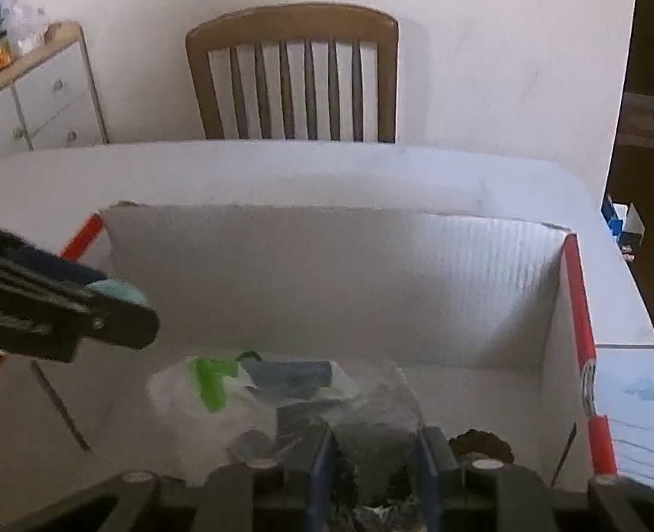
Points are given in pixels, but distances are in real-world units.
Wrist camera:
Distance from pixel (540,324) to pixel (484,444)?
About 8.1 cm.

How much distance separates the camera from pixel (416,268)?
It's roughly 31.8 cm from the lens.

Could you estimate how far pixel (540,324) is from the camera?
The camera is 32.0 cm from pixel (540,324).

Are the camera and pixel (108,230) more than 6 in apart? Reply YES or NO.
YES.

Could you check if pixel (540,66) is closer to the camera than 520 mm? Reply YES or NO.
NO.

